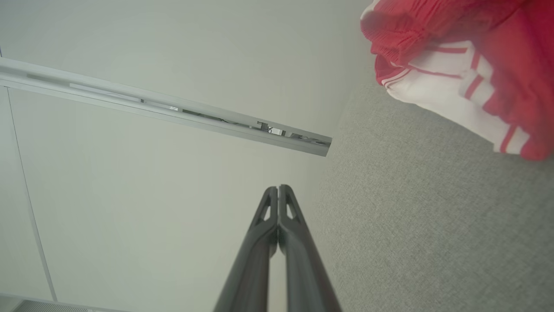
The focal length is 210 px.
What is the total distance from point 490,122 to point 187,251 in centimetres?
94.1

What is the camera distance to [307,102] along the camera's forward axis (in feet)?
2.209

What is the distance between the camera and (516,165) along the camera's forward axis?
11.7cm

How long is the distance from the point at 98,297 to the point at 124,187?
582 mm

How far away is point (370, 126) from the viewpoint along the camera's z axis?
0.933 feet

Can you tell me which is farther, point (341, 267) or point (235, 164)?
point (235, 164)

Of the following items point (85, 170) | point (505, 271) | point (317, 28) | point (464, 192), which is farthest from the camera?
point (85, 170)

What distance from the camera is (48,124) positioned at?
63.8 centimetres

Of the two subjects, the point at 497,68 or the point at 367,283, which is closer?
the point at 497,68

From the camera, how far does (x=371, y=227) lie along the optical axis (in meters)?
0.224

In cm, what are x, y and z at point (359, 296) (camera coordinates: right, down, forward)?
(8.3, 12.5, 21.2)

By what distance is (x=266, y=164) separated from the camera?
742 millimetres

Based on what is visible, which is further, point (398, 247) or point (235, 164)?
point (235, 164)

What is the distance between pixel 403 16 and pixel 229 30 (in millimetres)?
542

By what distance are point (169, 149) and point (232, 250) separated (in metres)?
0.456

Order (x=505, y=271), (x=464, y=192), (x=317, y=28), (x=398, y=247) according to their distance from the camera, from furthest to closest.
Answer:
(x=317, y=28) → (x=398, y=247) → (x=464, y=192) → (x=505, y=271)

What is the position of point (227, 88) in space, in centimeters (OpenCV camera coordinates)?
(-15.1, -25.8, 64.5)

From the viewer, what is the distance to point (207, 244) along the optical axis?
33.13 inches

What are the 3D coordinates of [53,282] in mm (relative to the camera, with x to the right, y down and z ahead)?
(-903, 444, 810)

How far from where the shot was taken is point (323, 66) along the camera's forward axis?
63.2 centimetres

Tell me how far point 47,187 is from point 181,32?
710 mm

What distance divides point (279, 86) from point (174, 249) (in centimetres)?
73.3

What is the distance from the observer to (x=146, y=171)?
72.6cm
